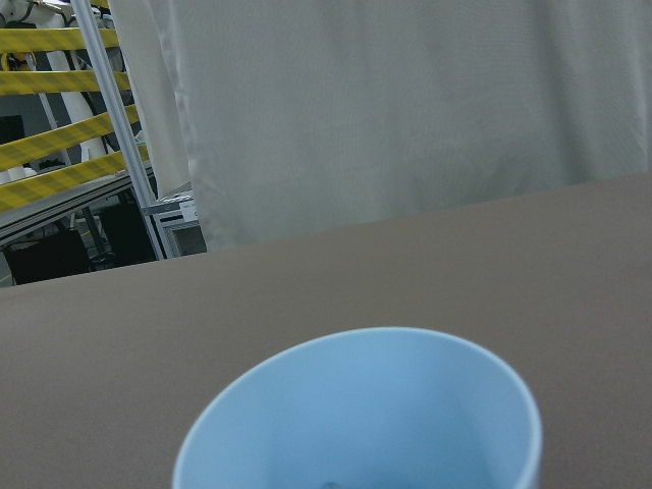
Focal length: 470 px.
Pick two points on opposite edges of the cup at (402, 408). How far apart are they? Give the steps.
Physical size ≈ 9.3 cm
Opposite edges: (207, 408), (536, 408)
Size in the image = 536 - 207 = 329 px
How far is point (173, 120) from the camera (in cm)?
128.4
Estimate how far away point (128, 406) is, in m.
0.28
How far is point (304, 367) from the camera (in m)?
0.17
